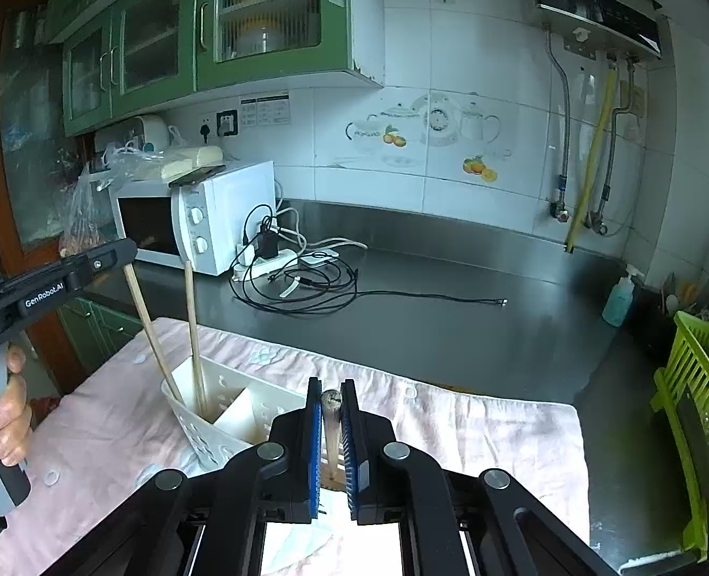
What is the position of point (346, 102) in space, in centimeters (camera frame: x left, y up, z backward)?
(1.2, 52.4, -81.5)

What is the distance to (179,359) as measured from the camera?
48.4cm

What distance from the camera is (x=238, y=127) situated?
3.041 feet

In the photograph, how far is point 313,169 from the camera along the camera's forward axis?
937 millimetres

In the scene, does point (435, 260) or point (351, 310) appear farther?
point (435, 260)

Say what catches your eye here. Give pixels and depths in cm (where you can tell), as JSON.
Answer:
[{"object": "white slotted utensil holder", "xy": [200, 423], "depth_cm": 23.7}, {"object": "wooden chopstick", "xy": [150, 329]}]

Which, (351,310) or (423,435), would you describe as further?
(351,310)

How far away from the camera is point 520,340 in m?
0.601

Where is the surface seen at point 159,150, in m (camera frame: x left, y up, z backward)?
(0.654, 0.486, -0.903)

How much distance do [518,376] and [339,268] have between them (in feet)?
1.653

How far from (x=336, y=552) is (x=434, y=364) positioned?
0.349 meters

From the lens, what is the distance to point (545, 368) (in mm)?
529

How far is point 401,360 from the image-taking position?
1.773 feet

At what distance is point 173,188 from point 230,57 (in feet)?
1.133

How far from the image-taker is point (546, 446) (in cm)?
35.7

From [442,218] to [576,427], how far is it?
0.651m

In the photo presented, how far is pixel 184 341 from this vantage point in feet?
1.722

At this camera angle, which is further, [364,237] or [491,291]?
[364,237]
